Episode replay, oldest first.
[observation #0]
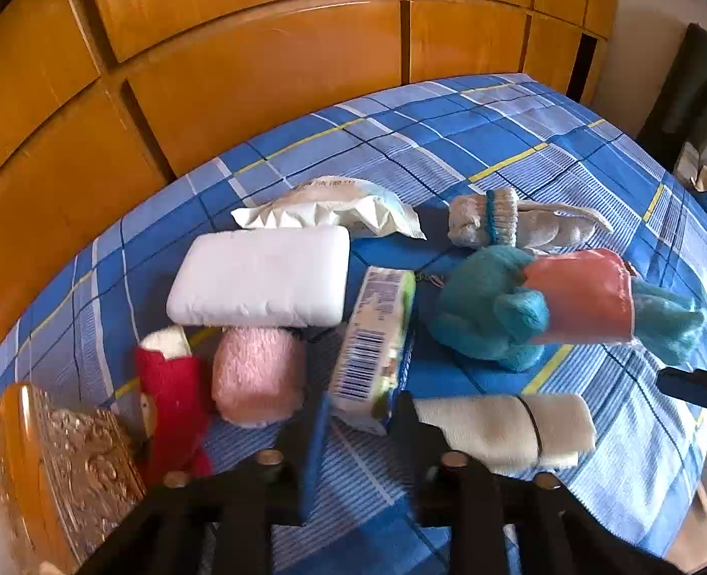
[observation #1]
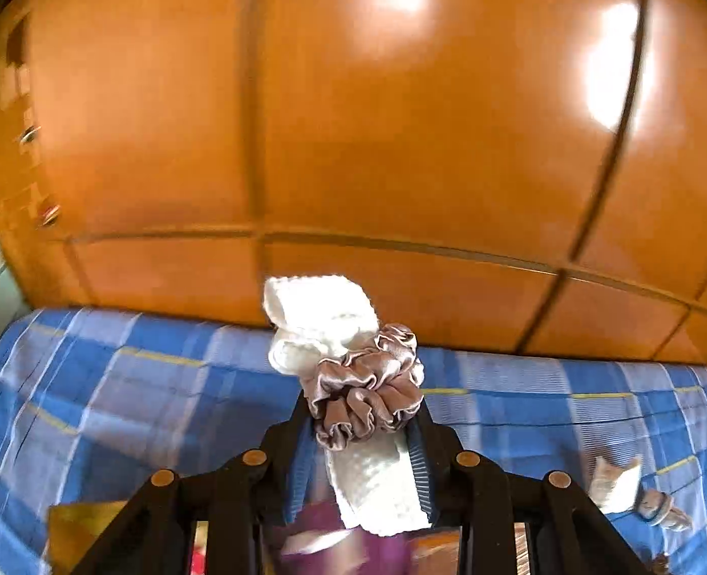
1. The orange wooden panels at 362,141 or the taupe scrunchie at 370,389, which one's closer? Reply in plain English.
Pretty sure it's the taupe scrunchie.
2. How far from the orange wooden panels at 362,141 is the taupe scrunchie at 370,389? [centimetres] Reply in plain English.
Approximately 23.8 centimeters.
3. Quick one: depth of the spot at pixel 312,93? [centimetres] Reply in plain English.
I'd estimate 23.9 centimeters.
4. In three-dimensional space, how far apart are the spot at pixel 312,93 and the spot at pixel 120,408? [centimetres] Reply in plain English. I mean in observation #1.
43.4 centimeters
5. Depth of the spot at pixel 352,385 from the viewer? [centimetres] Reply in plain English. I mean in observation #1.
Approximately 9.9 centimeters.
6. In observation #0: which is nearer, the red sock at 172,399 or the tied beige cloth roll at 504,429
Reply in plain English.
Closer: the tied beige cloth roll
